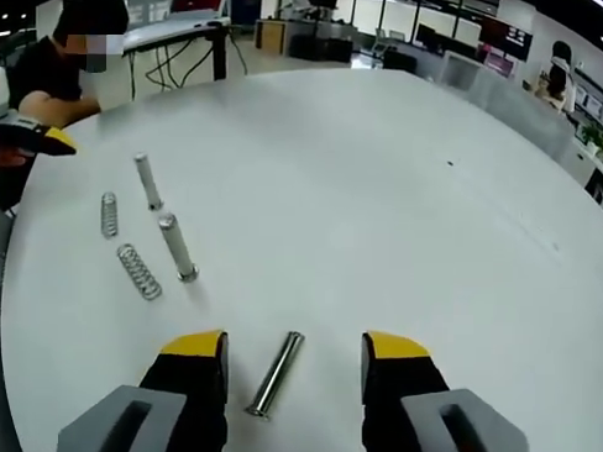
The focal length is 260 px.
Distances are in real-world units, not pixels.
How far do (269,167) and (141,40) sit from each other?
31.3 centimetres

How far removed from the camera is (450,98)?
700 millimetres

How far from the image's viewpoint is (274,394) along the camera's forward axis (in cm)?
12.5

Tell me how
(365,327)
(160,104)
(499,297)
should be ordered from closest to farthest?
1. (365,327)
2. (499,297)
3. (160,104)

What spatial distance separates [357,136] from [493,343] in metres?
0.32

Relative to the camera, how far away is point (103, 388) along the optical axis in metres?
0.11

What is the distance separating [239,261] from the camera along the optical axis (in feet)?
0.63

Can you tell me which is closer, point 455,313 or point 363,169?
point 455,313

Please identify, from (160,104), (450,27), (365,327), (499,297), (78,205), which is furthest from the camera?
(450,27)

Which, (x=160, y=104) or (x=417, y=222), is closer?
(x=417, y=222)

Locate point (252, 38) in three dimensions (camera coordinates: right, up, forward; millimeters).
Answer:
(-881, 3606, 4040)

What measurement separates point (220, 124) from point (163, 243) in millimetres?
232

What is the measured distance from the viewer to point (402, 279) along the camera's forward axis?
0.19 m

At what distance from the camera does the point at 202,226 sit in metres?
0.21

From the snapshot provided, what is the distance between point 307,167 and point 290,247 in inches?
4.68

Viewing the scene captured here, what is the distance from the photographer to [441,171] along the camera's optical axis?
1.073 feet

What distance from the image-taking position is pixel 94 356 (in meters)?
0.12

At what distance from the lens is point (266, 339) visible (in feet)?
0.50

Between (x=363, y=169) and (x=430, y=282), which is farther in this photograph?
(x=363, y=169)

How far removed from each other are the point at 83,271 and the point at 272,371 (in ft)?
0.58

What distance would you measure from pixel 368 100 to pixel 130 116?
18.88 inches

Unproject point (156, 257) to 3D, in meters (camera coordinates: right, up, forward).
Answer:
(-0.115, -0.026, 0.185)

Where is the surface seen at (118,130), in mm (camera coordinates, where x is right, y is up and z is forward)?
(-306, 162, 339)
